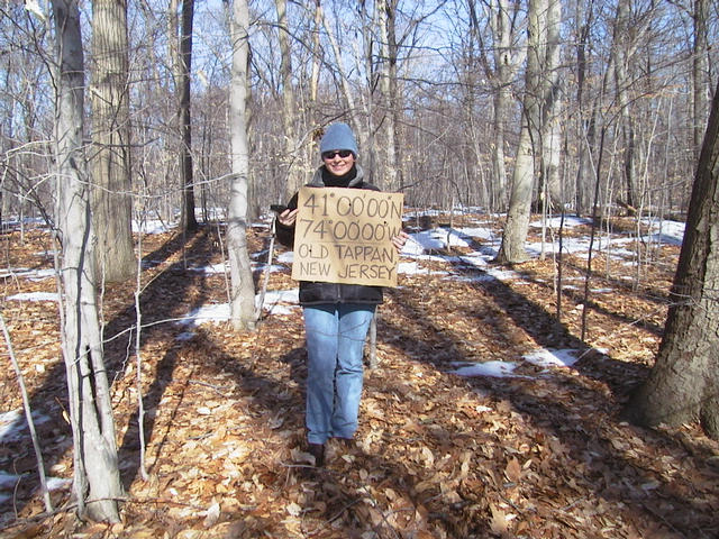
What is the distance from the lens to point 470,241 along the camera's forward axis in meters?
11.8

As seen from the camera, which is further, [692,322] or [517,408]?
[517,408]

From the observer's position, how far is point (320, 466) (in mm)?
2811

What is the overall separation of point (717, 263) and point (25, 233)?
47.4 feet

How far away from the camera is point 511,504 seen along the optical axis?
102 inches

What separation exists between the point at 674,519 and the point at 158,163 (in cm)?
467

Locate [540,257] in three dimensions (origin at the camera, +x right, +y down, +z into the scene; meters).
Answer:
(3.50, -0.23, 9.12)

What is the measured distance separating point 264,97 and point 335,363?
20412 mm

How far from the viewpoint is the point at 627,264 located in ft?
30.0

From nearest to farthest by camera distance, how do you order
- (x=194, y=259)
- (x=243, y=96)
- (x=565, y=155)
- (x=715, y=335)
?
(x=715, y=335), (x=243, y=96), (x=194, y=259), (x=565, y=155)

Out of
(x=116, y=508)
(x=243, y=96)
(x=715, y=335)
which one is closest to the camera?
(x=116, y=508)

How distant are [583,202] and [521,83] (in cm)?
1226

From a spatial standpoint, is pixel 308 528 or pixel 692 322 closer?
pixel 308 528

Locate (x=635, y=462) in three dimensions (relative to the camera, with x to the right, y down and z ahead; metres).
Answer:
(1.74, 1.21, 2.98)

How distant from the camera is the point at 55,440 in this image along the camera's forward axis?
3232 millimetres

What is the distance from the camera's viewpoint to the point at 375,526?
7.91ft

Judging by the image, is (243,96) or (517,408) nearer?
(517,408)

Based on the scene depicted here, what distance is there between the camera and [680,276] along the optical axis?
3.20 meters

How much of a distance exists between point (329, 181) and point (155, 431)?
6.95 ft

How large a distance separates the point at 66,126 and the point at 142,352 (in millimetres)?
3411

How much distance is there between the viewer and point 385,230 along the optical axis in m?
2.81

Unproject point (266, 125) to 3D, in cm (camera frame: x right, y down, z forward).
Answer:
(-541, -842, 2758)

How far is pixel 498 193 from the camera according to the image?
18.4 meters
